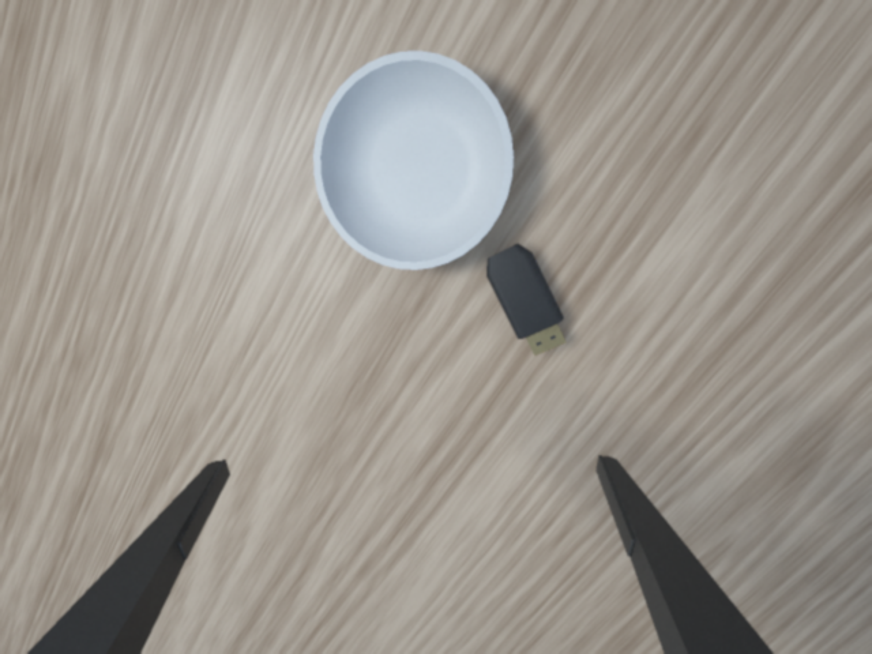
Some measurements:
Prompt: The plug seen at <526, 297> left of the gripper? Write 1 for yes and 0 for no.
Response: 0

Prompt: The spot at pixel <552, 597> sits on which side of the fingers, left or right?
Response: right

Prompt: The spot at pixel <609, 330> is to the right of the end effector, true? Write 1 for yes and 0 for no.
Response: 1

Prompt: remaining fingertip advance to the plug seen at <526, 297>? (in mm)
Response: 87 mm

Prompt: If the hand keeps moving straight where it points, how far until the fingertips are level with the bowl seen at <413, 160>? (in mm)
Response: 116 mm

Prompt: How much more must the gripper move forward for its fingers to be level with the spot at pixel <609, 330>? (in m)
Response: 0.084 m

